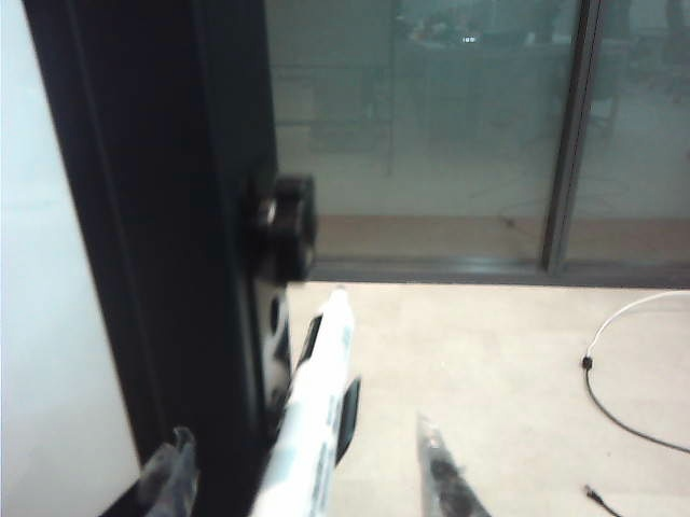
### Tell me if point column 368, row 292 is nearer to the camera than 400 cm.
Yes

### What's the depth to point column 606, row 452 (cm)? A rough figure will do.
Around 116 cm

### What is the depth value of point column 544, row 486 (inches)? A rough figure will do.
Around 42 in

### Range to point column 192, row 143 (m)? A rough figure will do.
Around 0.08 m

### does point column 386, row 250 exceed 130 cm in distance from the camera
Yes

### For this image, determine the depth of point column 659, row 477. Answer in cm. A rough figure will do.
Around 109 cm

